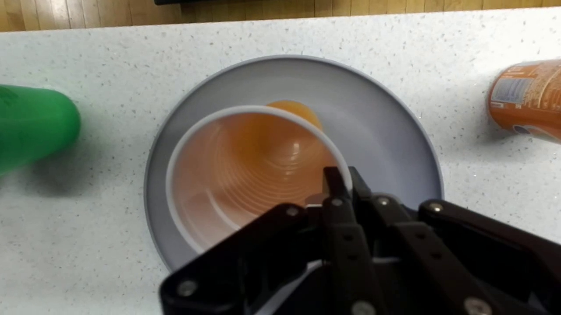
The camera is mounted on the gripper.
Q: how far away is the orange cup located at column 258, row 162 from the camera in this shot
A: 235mm
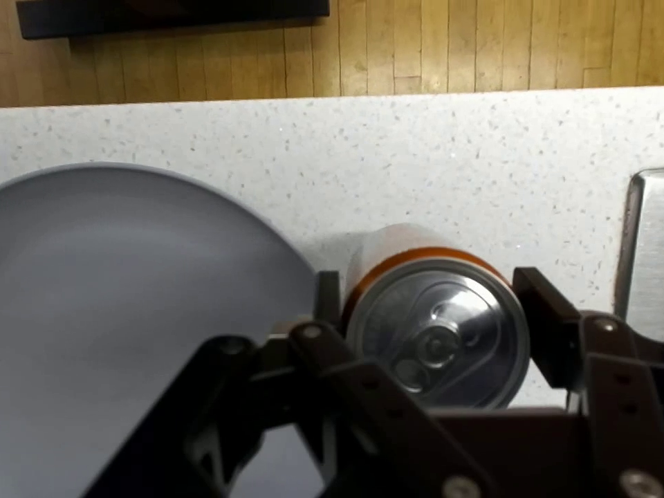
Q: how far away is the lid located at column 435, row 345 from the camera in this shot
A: 154mm
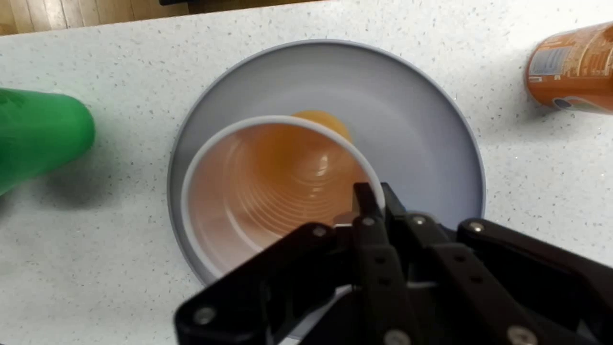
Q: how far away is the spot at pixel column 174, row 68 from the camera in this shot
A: 293mm
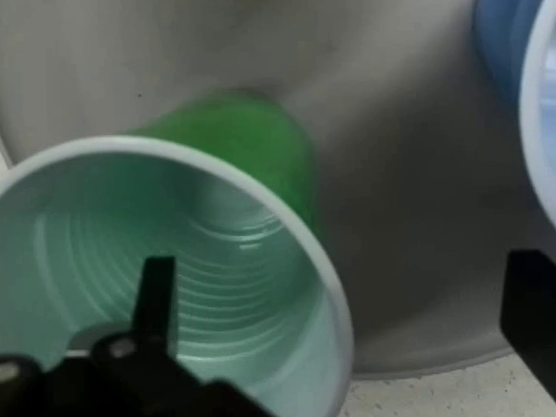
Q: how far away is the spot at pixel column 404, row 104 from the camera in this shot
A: 249mm
